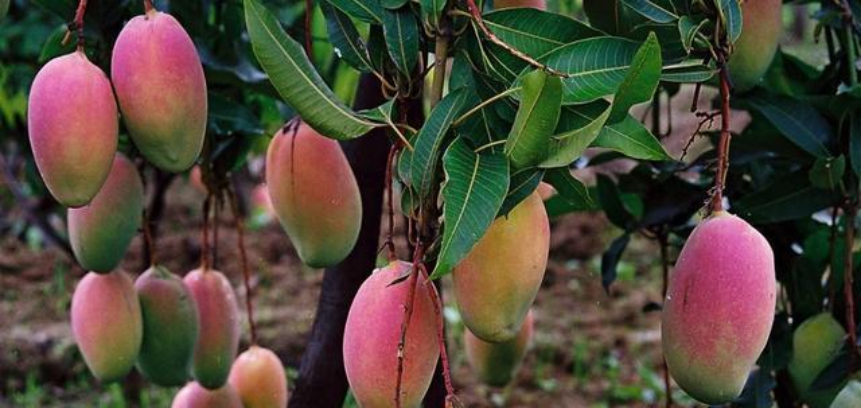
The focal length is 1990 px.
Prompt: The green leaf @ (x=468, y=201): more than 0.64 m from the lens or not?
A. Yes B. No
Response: A. Yes

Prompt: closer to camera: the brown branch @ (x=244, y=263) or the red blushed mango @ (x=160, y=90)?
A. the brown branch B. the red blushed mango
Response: B. the red blushed mango

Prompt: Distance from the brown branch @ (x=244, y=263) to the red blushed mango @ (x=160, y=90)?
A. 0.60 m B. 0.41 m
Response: A. 0.60 m

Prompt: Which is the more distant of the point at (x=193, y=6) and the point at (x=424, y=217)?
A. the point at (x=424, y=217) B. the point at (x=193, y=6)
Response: B. the point at (x=193, y=6)

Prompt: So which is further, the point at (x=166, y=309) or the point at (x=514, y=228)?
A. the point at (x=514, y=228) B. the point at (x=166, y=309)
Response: B. the point at (x=166, y=309)

